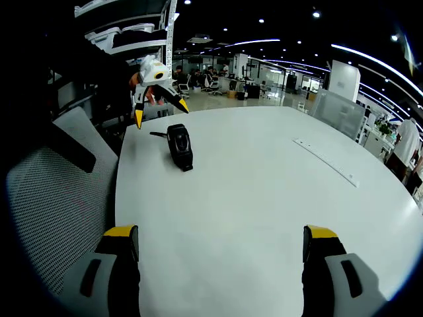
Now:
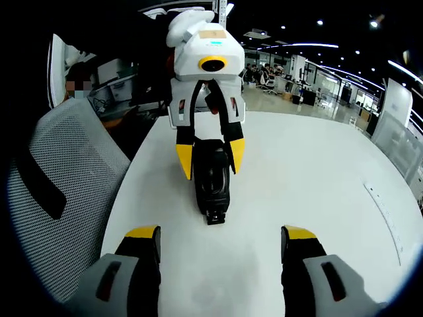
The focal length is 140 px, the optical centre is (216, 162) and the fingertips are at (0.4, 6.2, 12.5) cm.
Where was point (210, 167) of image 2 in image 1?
[178, 134]
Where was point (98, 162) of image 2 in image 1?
[96, 159]
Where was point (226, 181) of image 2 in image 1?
[188, 143]
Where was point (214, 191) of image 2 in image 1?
[183, 147]
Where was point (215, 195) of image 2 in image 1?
[183, 151]
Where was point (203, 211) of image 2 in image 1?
[179, 166]
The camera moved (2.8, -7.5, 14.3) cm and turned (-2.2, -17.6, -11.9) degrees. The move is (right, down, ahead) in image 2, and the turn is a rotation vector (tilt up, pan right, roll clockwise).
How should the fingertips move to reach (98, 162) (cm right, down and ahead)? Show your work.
In image 1: (96, 159)
Lens distortion: large, but it has little effect on this depth
Corrected for the turn = (96, 159) rotated by (2.2, 17.6, 11.9) degrees = (159, 138)
Shift in x = 159 − 98 = 61 px
Pixels from centre = 159 − 216 = -57 px
Depth = (focal length × move right − pixels from centre × move ahead) ÷ shift = (140 × 2.8 − (-57) × 14.3) ÷ 61 = (392 − (-815.1)) ÷ 61 = 1207.1 ÷ 61 = 19.8 cm
Right of the camera ≈ -22.6 cm
Down from the camera ≈ -0.1 cm
From the fingertips = (right, down, depth) − fingertips = (-22.6, -0.1, 19.8) − (0.4, 6.2, 12.5) = (-23.0, -6.3, 7.3) cm
Would the fingertips close on that exact spot? no
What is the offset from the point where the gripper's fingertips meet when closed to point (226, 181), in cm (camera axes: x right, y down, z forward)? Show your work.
In image 1: (188, 143)
Lens distortion: small
Corrected for the turn = (188, 143) rotated by (2.2, 17.6, 11.9) degrees = (236, 137)
Shift in y = 137 − 181 = -44 px
Pixels from centre = 137 − 162 = -25 px
Depth = (focal length × move down − pixels from centre × move ahead) ÷ shift = (140 × (-7.5) − (-25) × 14.3) ÷ (-44) = (-1050 − (-357.5)) ÷ (-44) = -692.5 ÷ (-44) = 15.7 cm
Right of the camera = (x − centre x) × depth ÷ focal length = (226 − 216) × 15.7 ÷ 140 = 1.1 cm
Down from the camera = (y − centre y) × depth ÷ focal length = (181 − 162) × 15.7 ÷ 140 = 2.1 cm
From the fingertips = (right, down, depth) − fingertips = (1.1, 2.1, 15.7) − (0.4, 6.2, 12.5) = (0.7, -4.1, 3.2) cm
Would the fingertips close on that exact spot? no
